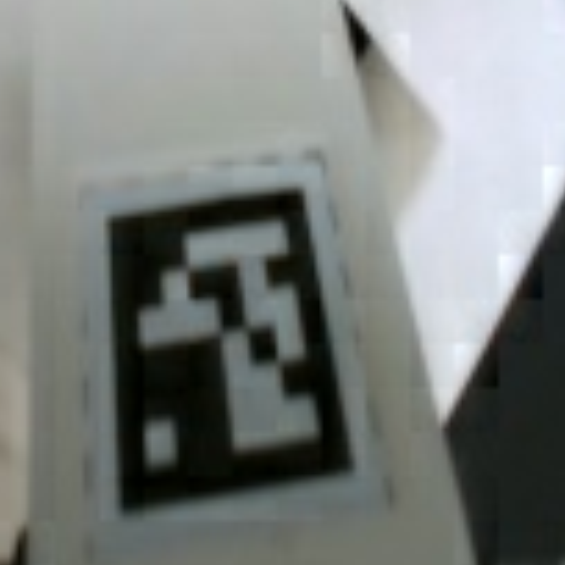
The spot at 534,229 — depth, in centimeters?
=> ~14.0 cm
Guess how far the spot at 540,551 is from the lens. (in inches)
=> ~7.8 in
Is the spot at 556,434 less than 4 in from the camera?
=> No
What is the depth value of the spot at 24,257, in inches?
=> ~5.8 in
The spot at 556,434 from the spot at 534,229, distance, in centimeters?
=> ~5.8 cm
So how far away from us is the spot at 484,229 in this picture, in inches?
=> ~5.4 in
